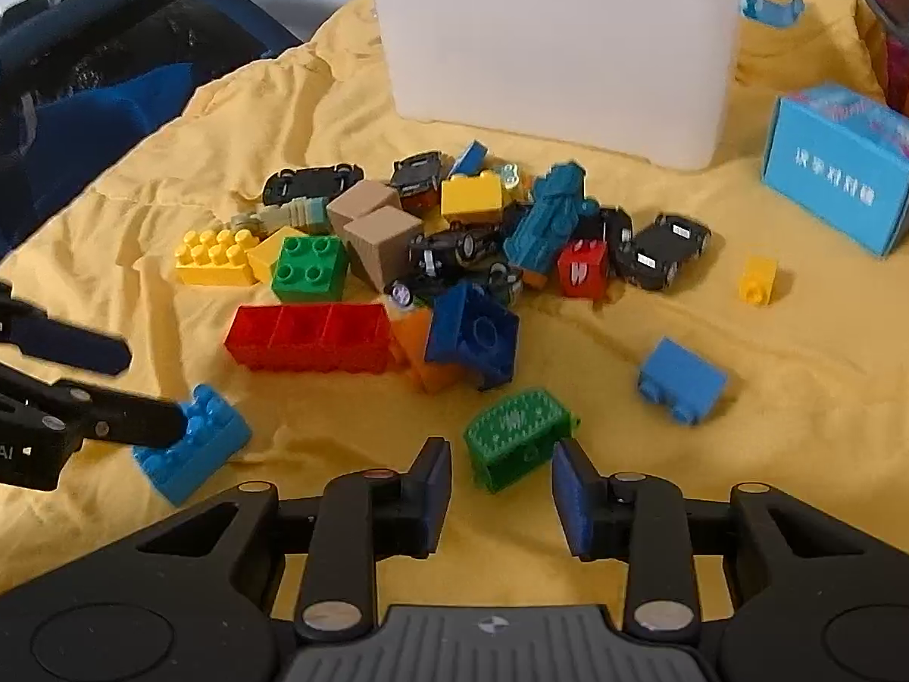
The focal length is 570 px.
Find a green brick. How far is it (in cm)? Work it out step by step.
Position in the image: (518, 437)
Opposite edges: (472, 467), (561, 404)
Apparent size = sqrt((561 - 472)**2 + (467 - 404)**2) = 109 px
True size ~ 3.8 cm
Distance from the camera = focal length * true size / apparent size = 570 * 3.8 / 109 = 19.9 cm
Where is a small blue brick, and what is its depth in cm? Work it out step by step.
Position in the image: (681, 379)
Opposite edges: (665, 407), (699, 355)
Apparent size = sqrt((699 - 665)**2 + (407 - 355)**2) = 62 px
True size ~ 2.4 cm
Distance from the camera = focal length * true size / apparent size = 570 * 2.4 / 62 = 22.1 cm
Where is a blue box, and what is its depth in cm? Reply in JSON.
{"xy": [854, 167], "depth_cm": 26.6}
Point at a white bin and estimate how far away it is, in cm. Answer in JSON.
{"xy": [562, 38], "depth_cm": 30.3}
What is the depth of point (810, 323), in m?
0.236
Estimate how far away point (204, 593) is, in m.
0.054
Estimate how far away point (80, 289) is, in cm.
27.6
